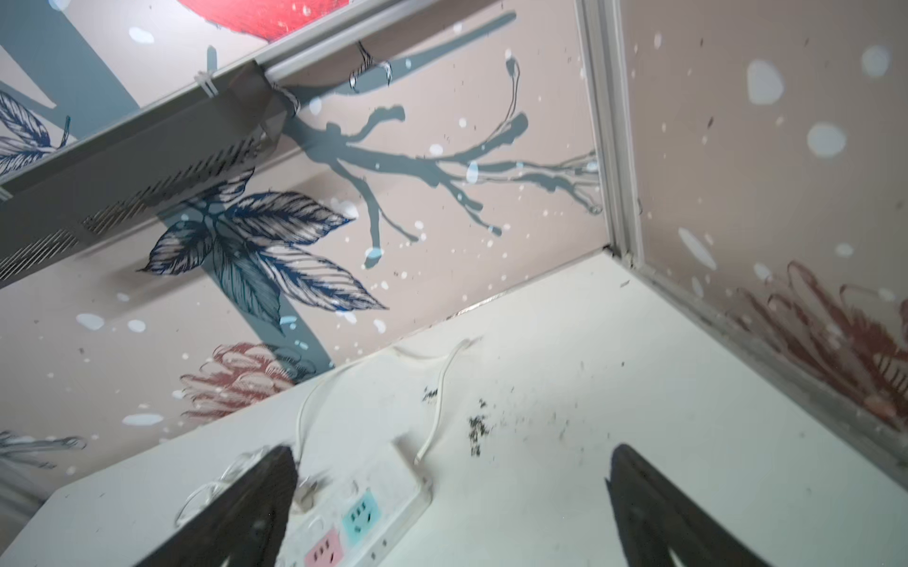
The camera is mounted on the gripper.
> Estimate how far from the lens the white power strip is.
About 31.9 cm
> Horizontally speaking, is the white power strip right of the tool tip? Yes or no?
No
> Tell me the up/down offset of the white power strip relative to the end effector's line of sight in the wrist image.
Down: 25.9 cm
